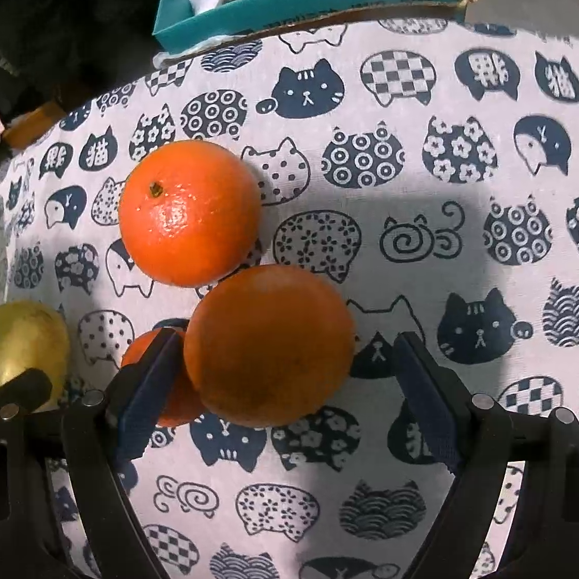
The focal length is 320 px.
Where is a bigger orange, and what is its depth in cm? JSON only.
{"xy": [189, 206], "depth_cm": 11.5}
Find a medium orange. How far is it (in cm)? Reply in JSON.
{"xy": [269, 341], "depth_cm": 9.3}
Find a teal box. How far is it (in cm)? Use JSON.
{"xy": [306, 0], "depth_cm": 24.0}
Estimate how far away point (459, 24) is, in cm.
13.2
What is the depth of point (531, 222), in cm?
12.3
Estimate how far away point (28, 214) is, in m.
0.196
